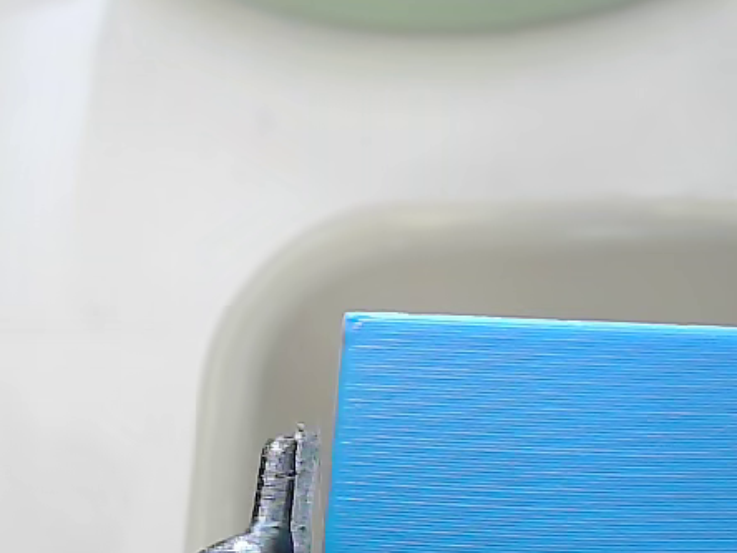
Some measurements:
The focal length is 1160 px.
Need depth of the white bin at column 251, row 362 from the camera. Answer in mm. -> Approx. 369 mm
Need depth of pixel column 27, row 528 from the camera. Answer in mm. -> Approx. 351 mm
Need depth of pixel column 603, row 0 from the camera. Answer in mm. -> Approx. 419 mm
